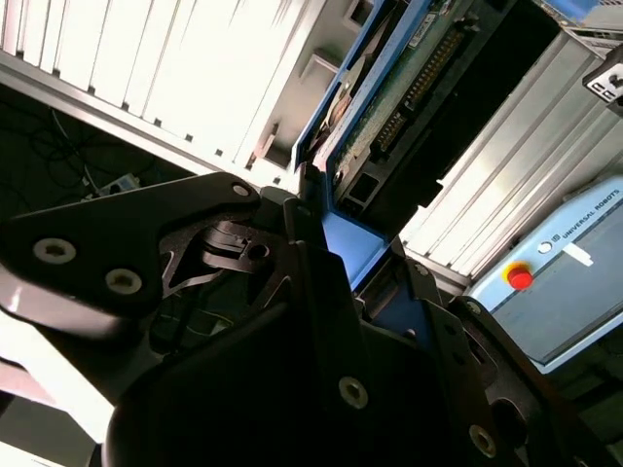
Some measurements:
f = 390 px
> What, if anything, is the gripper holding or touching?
Apparently a blue-framed object with electronic parts
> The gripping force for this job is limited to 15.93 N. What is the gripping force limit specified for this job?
15.93 N
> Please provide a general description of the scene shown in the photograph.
A black robotic gripper fills the foreground, with a blue-framed object containing electronic parts just beyond its fingers. A ribbed, pale metallic work surface lies behind it, and a light blue Universal Robots control panel is visible at the right. Dark areas with loose cables can be seen on the left.
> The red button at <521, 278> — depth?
Roughly 50.5cm
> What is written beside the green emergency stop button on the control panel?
The button is red, not green; the panel reads "UNIVERSAL ROBOTS".
